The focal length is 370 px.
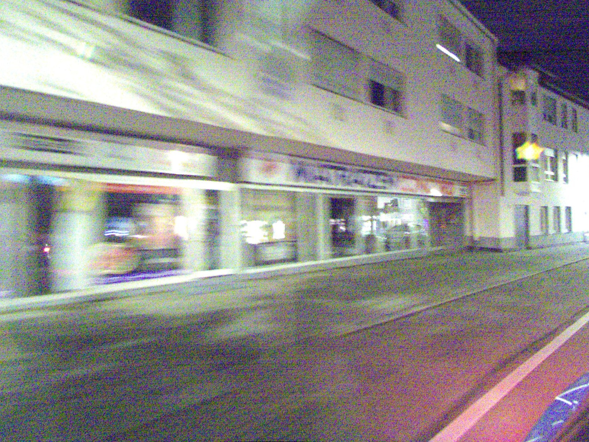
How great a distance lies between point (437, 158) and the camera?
42.9 feet

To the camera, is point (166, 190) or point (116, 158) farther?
point (166, 190)

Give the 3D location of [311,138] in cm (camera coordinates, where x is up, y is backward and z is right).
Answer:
(183, -848, 38)

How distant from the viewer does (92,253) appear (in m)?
6.42

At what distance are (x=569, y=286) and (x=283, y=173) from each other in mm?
7135

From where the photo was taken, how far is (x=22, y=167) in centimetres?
572

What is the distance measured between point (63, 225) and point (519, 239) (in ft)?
64.8

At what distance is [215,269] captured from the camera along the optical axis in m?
9.12

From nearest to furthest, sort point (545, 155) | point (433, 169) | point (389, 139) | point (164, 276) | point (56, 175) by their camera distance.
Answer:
point (56, 175)
point (164, 276)
point (389, 139)
point (433, 169)
point (545, 155)

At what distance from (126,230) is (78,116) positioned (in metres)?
4.11

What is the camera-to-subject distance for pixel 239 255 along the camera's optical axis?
28.6 feet

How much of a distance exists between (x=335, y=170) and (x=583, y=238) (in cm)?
2148

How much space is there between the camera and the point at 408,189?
559 inches

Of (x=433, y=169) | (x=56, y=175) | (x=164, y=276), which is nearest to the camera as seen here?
(x=56, y=175)

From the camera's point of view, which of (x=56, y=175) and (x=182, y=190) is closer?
(x=56, y=175)

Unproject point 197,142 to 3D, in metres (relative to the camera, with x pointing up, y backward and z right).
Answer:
(1.69, -8.03, -2.18)

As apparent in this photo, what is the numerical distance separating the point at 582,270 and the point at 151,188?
12.4 meters

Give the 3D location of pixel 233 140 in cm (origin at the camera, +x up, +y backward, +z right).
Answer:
(173, -804, -137)

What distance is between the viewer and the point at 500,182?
690 inches

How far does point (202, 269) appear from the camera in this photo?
9480mm

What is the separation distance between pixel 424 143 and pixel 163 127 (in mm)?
8819

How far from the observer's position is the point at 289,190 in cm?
1024

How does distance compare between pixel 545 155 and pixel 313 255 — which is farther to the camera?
pixel 545 155
